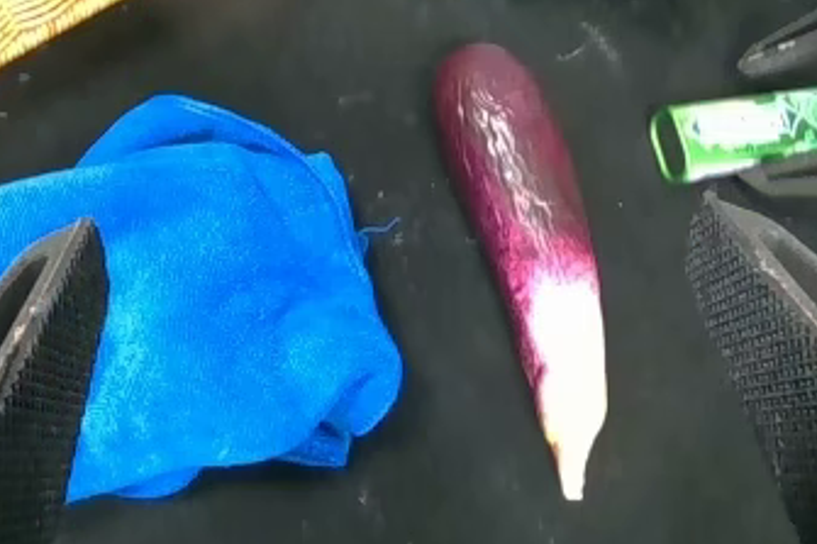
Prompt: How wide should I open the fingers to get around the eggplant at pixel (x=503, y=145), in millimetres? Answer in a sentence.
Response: The true width of the eggplant at pixel (x=503, y=145) is 34 millimetres.

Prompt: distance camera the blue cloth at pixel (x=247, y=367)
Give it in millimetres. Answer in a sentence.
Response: Seen from the camera, the blue cloth at pixel (x=247, y=367) lies at a depth of 245 millimetres.

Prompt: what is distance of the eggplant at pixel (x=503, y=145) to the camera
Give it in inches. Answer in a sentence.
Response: From where the picture was taken, the eggplant at pixel (x=503, y=145) is about 11 inches away.

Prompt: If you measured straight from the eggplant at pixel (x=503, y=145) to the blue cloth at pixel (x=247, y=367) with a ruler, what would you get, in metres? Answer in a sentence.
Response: A straight line from the eggplant at pixel (x=503, y=145) to the blue cloth at pixel (x=247, y=367) would be 0.12 metres long.

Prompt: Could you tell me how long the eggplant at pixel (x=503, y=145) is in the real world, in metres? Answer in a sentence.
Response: The physical length of the eggplant at pixel (x=503, y=145) comes to roughly 0.15 metres.

